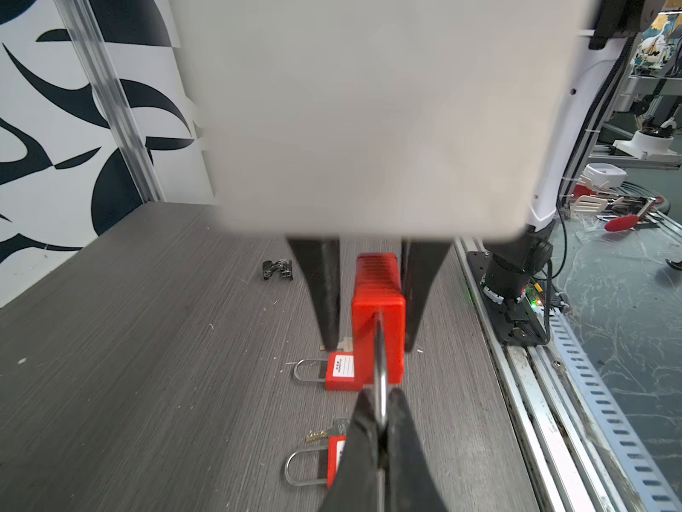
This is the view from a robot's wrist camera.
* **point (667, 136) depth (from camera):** 33.2 inches.
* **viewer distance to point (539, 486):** 10.7 inches.
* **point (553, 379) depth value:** 13.4 inches.
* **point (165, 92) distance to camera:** 26.0 inches.
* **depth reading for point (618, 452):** 10.9 inches.
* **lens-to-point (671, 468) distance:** 10.2 inches.
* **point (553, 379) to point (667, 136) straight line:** 45.1 inches.
